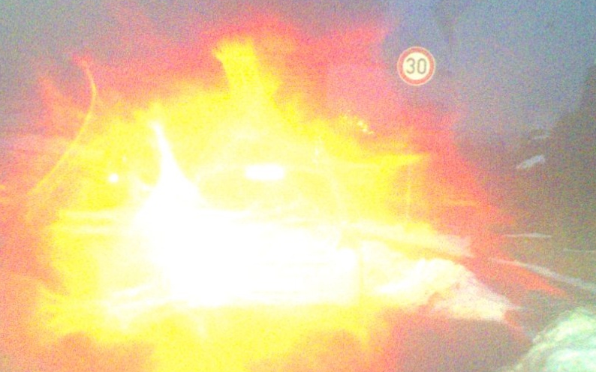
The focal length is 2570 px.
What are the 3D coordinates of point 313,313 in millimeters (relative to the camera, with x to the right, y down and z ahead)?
(118, 990, 20002)

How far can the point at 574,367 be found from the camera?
55.1ft

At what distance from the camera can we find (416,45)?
39579 mm

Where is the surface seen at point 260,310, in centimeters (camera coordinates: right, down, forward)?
(-29, 96, 2002)

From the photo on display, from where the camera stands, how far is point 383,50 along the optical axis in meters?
39.7

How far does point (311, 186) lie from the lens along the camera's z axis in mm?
20105

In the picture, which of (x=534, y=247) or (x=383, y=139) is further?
(x=383, y=139)

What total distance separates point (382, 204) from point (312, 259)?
698 millimetres

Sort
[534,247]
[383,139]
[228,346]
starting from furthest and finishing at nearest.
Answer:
[383,139], [534,247], [228,346]

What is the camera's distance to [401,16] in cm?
3957

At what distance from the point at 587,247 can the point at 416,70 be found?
10.9m

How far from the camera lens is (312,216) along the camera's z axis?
65.6ft

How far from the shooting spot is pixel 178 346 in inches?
795

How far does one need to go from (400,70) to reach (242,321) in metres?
19.9

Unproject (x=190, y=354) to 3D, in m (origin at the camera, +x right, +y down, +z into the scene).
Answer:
(-0.83, 1.29, 19.85)

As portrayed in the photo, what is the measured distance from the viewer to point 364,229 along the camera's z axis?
20.2 meters

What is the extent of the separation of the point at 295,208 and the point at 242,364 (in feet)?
4.17

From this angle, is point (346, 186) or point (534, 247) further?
point (534, 247)

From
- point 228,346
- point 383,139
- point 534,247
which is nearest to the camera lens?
point 228,346

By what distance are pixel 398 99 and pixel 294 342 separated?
1982 cm

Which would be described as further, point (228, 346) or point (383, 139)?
point (383, 139)

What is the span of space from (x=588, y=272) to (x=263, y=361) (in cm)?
952

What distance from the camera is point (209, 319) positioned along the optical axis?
65.8 ft
